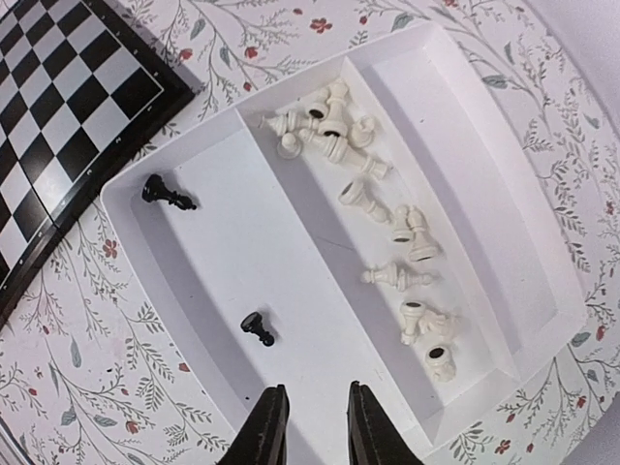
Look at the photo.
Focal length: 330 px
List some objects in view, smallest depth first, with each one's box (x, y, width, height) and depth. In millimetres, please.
1. black and white chessboard: [0, 0, 192, 324]; 199 mm
2. black chess piece: [141, 174, 56, 36]; 200 mm
3. black chess piece: [240, 312, 35, 35]; 203 mm
4. white chess piece: [277, 133, 25, 26]; 204 mm
5. white chess piece: [338, 179, 52, 45]; 205 mm
6. white chess piece: [298, 129, 93, 51]; 207 mm
7. white chess piece: [425, 345, 31, 38]; 208 mm
8. white chess piece: [400, 301, 26, 44]; 209 mm
9. white chess piece: [259, 110, 61, 27]; 209 mm
10. white chess piece: [319, 78, 30, 60]; 209 mm
11. white chess piece: [306, 87, 23, 33]; 211 mm
12. white chess piece: [361, 262, 73, 31]; 212 mm
13. white chess piece: [408, 206, 32, 56]; 213 mm
14. white chess piece: [418, 309, 38, 34]; 214 mm
15. white chess piece: [391, 205, 23, 38]; 214 mm
16. white divided tray: [102, 23, 484, 441]; 215 mm
17. white chess piece: [348, 115, 27, 33]; 217 mm

